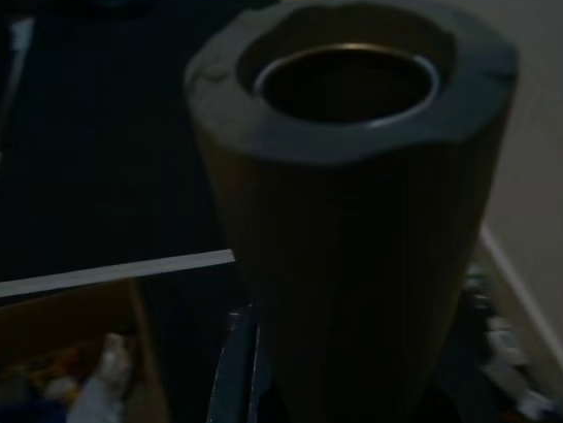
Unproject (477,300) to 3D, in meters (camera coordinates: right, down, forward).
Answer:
(0.416, 0.189, 0.888)

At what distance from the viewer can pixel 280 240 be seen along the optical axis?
0.166ft

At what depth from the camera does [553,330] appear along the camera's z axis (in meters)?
0.773

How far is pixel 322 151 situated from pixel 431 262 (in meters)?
0.020

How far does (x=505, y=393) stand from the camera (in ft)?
2.563

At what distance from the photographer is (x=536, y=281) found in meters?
0.793

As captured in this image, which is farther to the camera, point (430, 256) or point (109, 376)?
point (109, 376)

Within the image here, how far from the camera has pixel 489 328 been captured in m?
0.862

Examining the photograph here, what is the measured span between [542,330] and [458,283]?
2.906 ft

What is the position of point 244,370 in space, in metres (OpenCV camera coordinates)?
(-0.006, 0.026, 0.070)

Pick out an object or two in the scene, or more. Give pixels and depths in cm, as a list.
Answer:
- dark broom handle [345, 209]: 4.5 cm

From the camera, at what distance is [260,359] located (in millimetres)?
71

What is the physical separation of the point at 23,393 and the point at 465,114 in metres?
0.844

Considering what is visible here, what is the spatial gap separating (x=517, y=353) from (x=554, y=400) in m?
0.094

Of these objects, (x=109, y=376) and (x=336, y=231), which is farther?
(x=109, y=376)

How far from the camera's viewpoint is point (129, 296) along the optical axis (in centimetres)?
71.7

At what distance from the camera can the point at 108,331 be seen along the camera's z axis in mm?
774
